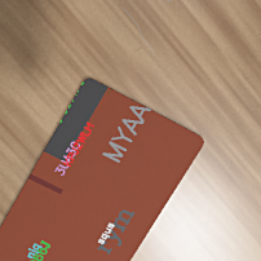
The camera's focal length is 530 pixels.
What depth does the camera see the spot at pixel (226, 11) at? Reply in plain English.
In camera coordinates, the spot at pixel (226, 11) has a depth of 0.197 m.
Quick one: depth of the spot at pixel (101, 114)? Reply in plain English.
Seen from the camera, the spot at pixel (101, 114) lies at a depth of 0.203 m.
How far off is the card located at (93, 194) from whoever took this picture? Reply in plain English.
Relative to the camera, the card located at (93, 194) sits at a depth of 0.214 m.
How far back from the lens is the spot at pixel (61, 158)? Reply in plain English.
The scene depth at the spot at pixel (61, 158) is 0.207 m.
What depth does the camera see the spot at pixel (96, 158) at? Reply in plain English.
The spot at pixel (96, 158) sits 0.209 m from the camera.
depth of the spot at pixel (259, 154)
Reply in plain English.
The camera sees the spot at pixel (259, 154) at a depth of 0.218 m.
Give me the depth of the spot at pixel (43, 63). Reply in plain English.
The spot at pixel (43, 63) lies at roughly 0.194 m from the camera.
